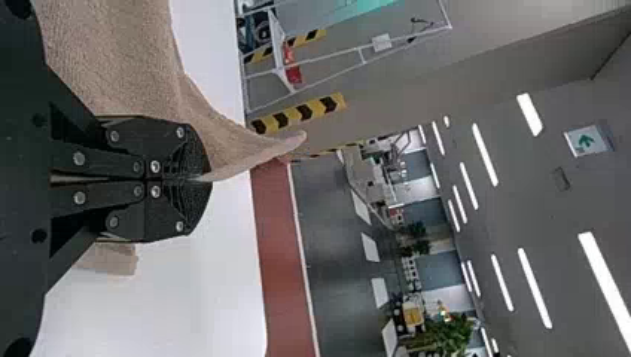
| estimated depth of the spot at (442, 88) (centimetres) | 237 |
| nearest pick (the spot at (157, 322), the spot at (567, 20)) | spot at (157, 322) |
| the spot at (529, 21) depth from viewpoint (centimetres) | 203 |
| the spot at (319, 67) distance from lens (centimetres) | 244 |
